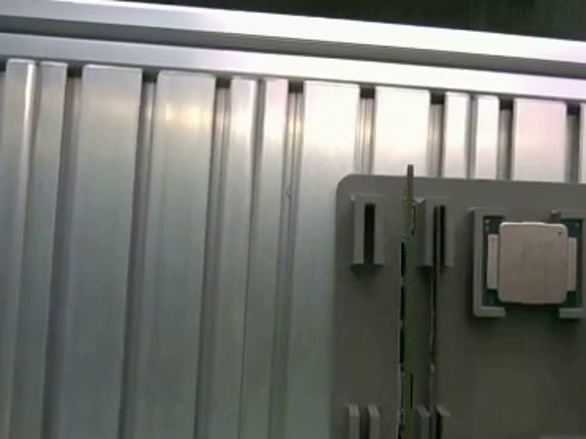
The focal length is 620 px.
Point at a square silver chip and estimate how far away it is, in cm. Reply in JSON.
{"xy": [531, 264], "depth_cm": 32.9}
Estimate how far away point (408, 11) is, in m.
1.22
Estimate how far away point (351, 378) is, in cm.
33.2
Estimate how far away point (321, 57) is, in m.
0.35
